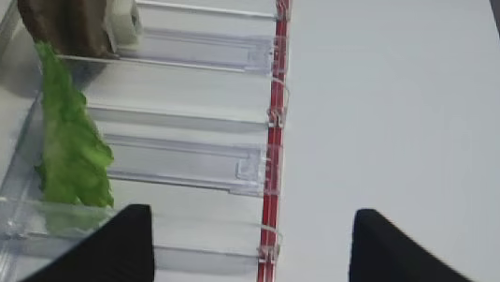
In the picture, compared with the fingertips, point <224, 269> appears lower.
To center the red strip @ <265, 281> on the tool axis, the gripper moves 0.6 centimetres right and 12.8 centimetres down.
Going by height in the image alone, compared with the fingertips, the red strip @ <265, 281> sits lower.
